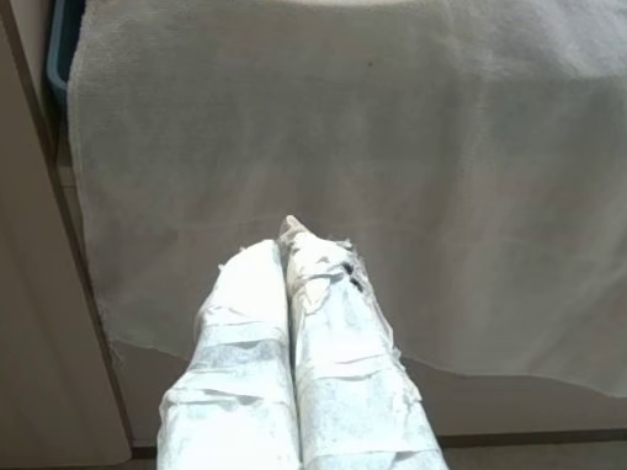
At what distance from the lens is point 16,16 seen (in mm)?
315

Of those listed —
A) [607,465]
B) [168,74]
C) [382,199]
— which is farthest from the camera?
[607,465]

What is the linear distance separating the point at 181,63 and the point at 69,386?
288 mm

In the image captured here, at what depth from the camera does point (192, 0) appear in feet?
1.141

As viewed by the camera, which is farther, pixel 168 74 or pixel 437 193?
pixel 437 193

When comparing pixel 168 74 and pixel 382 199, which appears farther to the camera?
pixel 382 199

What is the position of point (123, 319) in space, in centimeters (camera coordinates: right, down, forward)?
(-12.1, 5.4, 49.5)

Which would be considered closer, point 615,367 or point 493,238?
point 493,238

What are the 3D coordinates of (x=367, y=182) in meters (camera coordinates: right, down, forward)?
(0.026, -0.026, 0.417)

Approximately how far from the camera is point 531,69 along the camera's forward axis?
382mm

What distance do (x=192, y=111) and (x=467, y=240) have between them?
17.9 cm

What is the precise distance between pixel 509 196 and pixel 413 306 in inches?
4.26

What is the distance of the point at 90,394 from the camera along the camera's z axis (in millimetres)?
561

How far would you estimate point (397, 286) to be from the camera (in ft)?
1.621

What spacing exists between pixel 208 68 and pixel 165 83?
0.81 inches

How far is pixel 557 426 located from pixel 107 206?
19.18 inches

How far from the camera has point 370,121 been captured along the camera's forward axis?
38.5 cm

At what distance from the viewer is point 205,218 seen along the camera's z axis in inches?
16.55

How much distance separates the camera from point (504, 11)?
382 millimetres

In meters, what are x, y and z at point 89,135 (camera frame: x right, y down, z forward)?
(-0.107, -0.047, 0.374)

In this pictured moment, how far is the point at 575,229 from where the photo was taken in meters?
0.463

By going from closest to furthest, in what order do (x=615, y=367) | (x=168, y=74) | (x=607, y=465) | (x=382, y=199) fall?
1. (x=168, y=74)
2. (x=382, y=199)
3. (x=615, y=367)
4. (x=607, y=465)

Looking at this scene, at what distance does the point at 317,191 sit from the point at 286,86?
6.8 cm
